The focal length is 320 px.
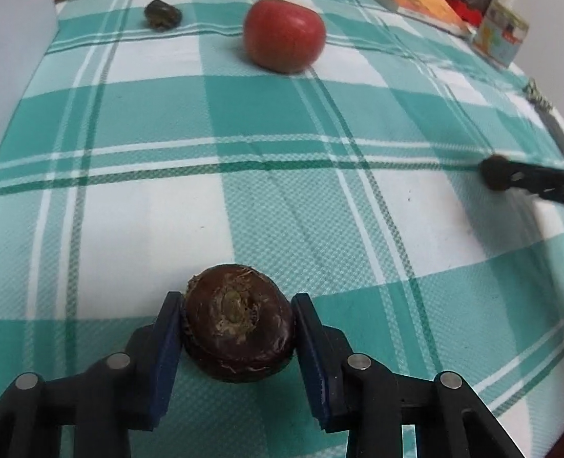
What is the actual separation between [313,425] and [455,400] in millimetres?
72

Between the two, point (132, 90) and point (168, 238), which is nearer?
point (168, 238)

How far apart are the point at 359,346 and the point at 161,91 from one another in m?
0.204

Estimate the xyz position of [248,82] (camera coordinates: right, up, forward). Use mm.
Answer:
(-23, 111, 221)

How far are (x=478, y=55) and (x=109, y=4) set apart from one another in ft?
2.011

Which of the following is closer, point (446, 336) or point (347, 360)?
point (347, 360)

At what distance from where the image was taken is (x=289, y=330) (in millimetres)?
101

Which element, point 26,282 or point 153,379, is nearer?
point 153,379

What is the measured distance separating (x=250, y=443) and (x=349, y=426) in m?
0.061

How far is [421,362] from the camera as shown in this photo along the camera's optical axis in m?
0.140

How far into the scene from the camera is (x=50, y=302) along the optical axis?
11.4 cm

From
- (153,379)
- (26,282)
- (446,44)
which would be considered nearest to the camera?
(153,379)

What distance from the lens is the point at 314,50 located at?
21.8 centimetres

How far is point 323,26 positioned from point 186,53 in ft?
0.383

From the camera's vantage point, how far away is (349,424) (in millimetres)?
67

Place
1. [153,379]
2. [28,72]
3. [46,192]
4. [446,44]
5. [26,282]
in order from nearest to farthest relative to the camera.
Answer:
[153,379], [26,282], [46,192], [28,72], [446,44]

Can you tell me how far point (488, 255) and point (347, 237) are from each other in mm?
114

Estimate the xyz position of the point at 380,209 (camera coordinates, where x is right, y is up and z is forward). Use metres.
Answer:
(0.060, 0.011, 0.183)

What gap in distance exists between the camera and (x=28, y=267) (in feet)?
0.387

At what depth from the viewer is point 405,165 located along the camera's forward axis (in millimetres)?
210

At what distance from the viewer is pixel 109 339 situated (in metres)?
0.115

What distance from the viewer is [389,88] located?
0.265 meters

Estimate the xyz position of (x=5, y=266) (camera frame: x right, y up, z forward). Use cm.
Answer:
(-13.8, -2.1, 11.4)
